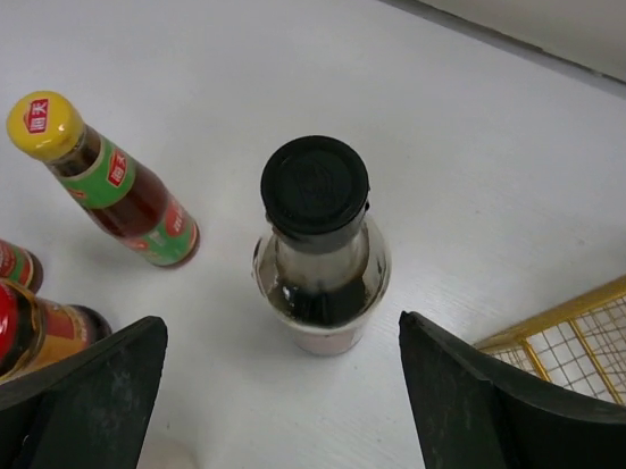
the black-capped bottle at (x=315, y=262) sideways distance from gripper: 1 centimeter right
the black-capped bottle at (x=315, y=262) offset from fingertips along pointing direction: 2 centimeters
